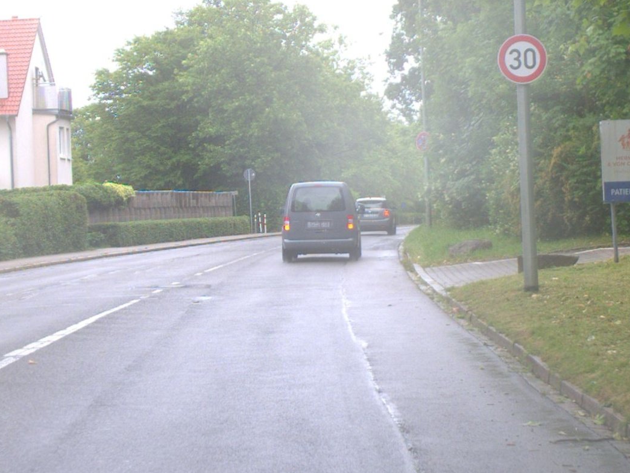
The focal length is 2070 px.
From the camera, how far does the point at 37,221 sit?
201ft

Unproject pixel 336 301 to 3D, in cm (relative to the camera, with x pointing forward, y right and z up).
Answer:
(2851, 29, -89)

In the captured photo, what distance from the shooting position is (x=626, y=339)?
57.7 feet

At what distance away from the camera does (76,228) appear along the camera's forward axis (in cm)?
6560

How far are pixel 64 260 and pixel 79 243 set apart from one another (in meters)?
11.5

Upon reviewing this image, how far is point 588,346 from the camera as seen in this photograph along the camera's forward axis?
1716cm

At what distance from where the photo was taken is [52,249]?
63.0 meters

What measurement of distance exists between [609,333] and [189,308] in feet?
33.2

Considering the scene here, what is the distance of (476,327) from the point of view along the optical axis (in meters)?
22.7

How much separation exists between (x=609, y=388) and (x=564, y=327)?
16.1ft

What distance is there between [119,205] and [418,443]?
62915mm

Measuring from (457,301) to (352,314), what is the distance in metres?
2.51

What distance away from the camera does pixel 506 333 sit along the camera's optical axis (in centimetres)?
2178

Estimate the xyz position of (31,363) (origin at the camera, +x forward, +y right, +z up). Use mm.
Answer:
(19124, -2631, -1168)

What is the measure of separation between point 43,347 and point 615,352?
668 centimetres

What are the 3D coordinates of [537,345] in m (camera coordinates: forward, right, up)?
(19.13, 2.05, -1.00)

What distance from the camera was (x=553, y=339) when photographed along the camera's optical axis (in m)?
18.8

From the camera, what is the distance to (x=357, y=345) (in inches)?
801
